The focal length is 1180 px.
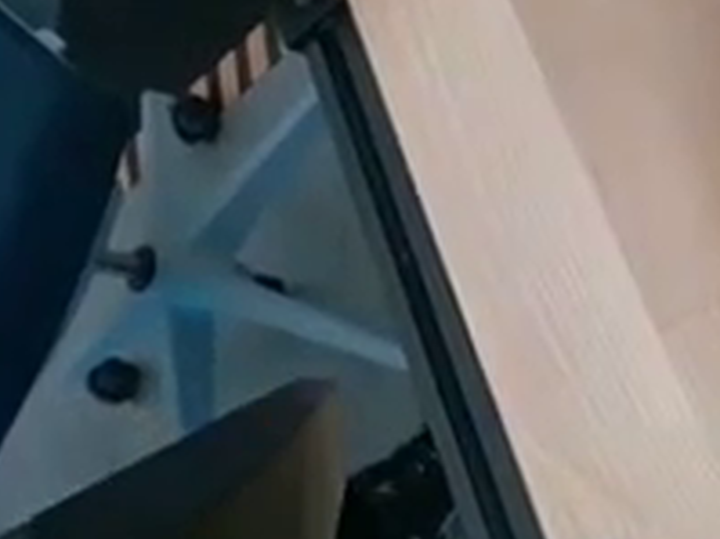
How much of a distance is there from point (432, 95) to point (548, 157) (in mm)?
42

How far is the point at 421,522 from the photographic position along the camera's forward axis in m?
1.336

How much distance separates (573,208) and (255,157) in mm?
1200

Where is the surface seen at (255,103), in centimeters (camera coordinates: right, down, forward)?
(-13.5, -22.9, 165.5)

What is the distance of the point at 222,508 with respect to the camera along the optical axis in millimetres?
83

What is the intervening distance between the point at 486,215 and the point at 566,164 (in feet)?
0.081

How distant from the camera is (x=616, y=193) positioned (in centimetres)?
25.4

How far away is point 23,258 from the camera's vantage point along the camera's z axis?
1037 mm

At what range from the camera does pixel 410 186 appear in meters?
0.301

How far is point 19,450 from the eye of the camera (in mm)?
1849

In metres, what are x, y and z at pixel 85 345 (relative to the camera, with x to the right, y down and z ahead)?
(-0.355, 0.099, 1.674)

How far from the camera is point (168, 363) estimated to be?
1.485 metres

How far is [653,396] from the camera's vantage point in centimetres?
24.0

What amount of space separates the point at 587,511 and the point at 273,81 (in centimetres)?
143.1

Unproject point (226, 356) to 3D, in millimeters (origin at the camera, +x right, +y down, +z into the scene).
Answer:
(-157, 106, 1527)

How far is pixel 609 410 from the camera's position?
0.812 ft
